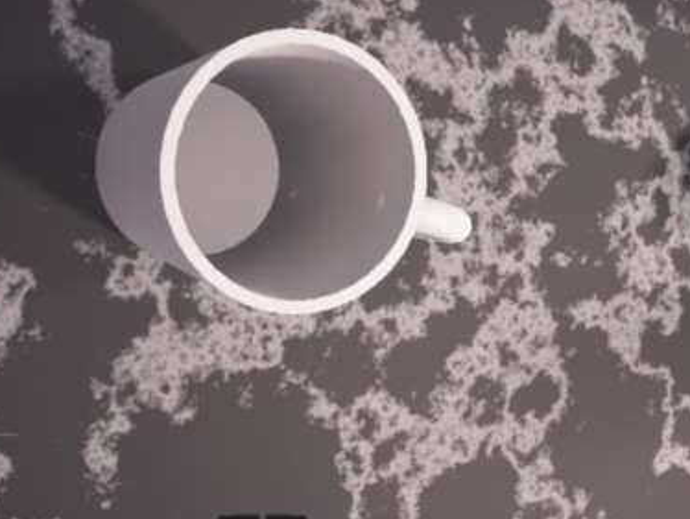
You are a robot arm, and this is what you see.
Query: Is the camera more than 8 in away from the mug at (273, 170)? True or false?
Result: True.
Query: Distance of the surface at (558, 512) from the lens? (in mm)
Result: 383 mm.
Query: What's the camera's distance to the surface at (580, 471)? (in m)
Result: 0.385 m.
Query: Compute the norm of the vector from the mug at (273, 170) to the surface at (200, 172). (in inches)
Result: 1.0 in.
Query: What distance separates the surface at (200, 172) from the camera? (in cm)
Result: 30.1 cm.
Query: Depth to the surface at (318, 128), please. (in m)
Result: 0.267 m.
